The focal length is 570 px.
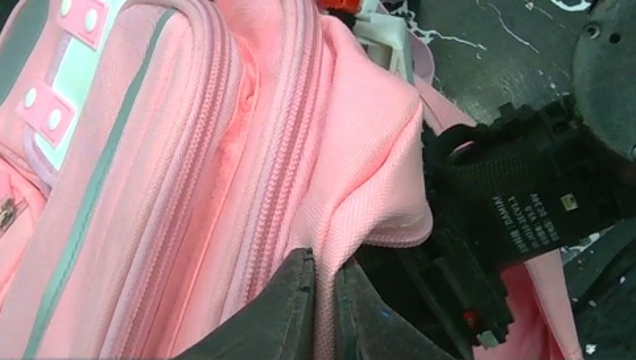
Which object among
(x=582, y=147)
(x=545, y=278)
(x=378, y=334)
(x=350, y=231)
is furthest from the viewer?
(x=545, y=278)

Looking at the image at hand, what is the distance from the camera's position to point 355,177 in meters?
0.154

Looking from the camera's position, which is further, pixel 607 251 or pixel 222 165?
pixel 607 251

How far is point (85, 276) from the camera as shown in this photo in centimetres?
18.3

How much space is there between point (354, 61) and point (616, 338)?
308mm

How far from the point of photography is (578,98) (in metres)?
0.150

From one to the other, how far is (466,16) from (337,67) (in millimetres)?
291

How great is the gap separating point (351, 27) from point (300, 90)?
53 millimetres

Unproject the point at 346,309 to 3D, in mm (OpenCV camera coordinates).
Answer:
(5, 23, 102)

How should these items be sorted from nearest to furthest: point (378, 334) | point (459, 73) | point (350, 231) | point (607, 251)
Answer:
point (378, 334) → point (350, 231) → point (607, 251) → point (459, 73)

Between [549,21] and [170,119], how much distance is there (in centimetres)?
34.4

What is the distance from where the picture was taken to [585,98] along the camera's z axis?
14.9 cm

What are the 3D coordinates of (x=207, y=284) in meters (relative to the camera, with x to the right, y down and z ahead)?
(-0.034, 0.032, 0.175)

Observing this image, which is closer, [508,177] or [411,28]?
[508,177]

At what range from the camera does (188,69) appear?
18.5 cm

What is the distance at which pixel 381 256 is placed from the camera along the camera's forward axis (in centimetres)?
22.9

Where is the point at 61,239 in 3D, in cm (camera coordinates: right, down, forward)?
(-8.7, 2.0, 19.5)

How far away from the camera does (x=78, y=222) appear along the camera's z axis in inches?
7.56

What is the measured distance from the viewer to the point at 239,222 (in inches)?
6.80

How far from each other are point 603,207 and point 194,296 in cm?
15.8

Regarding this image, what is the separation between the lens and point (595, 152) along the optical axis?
0.161 meters

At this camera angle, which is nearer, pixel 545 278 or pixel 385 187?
pixel 385 187
